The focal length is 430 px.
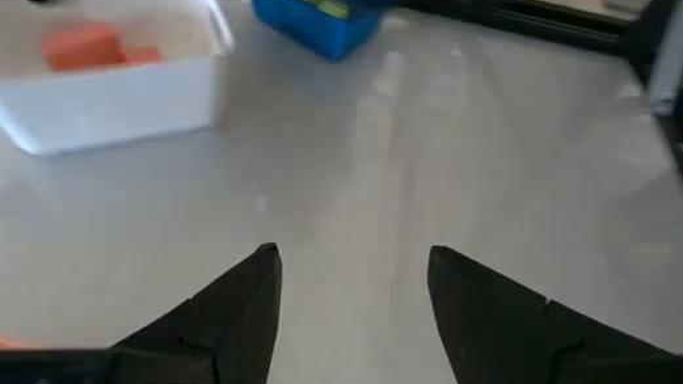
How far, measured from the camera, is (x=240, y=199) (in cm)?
35.4

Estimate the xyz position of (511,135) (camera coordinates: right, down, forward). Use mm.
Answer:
(179, -60, 457)

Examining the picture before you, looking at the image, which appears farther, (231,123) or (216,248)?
(231,123)

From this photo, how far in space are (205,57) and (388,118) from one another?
195 mm

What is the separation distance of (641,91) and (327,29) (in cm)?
40.5

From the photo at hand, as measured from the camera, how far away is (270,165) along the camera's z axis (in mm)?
380

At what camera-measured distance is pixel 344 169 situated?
392 millimetres

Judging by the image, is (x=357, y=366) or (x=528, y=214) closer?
(x=357, y=366)

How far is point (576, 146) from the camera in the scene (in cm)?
46.5

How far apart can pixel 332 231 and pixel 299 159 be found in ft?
0.264

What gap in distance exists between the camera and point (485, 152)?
1.428 ft

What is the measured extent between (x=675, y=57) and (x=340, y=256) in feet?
1.603

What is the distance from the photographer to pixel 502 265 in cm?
35.9

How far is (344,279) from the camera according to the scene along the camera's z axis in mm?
327

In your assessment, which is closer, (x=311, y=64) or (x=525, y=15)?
(x=311, y=64)

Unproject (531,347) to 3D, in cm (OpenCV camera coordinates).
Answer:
(2.9, 2.4, 6.5)

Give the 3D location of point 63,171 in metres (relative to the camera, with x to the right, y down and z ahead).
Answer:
(-0.233, -0.018, 0.341)

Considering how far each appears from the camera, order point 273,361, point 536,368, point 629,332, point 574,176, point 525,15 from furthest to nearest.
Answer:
point 525,15 > point 574,176 > point 629,332 > point 273,361 > point 536,368

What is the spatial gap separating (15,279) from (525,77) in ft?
1.806

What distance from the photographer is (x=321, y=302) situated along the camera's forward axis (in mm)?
314

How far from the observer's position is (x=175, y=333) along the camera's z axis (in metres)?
0.061

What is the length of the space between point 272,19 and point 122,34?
16.8cm

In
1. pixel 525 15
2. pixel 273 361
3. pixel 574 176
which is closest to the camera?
pixel 273 361
